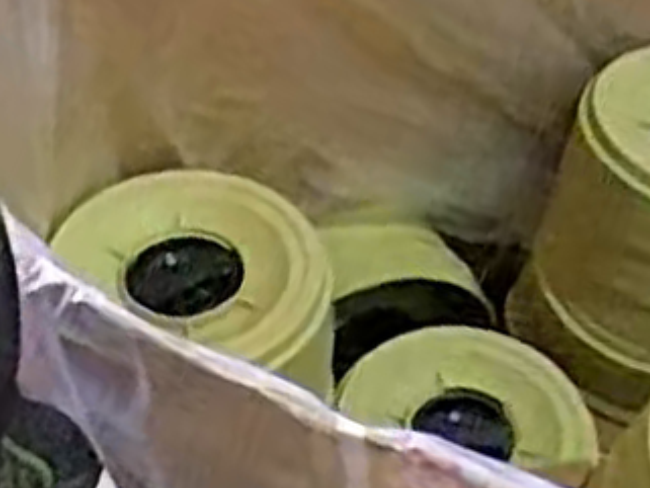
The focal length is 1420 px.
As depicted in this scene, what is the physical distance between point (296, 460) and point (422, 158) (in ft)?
1.974

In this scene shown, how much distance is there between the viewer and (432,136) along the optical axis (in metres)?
0.891

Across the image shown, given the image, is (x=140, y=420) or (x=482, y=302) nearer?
(x=140, y=420)

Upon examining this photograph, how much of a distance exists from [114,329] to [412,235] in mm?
615

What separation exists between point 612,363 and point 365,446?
65.5 cm

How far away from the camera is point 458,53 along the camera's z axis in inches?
32.92

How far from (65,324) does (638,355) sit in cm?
64.4

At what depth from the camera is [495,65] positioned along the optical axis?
84.7cm

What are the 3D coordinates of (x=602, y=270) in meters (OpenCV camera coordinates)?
(0.175, 0.017, 0.904)

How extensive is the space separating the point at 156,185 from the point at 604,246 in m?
0.285

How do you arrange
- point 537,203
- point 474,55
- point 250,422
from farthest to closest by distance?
1. point 537,203
2. point 474,55
3. point 250,422

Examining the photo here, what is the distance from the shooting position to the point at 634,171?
0.837 metres

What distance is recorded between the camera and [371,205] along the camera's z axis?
37.00 inches

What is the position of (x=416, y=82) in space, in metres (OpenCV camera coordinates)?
(0.055, -0.099, 0.869)

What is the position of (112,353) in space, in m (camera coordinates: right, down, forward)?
(-0.050, 0.026, 0.329)

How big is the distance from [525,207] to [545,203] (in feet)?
0.067

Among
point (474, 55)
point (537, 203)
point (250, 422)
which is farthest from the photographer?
point (537, 203)

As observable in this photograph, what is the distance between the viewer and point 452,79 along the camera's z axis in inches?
33.60

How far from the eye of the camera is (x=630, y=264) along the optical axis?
88.7 cm

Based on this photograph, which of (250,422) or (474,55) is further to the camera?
(474,55)

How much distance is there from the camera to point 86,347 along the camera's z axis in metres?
0.332

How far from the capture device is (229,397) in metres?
0.318
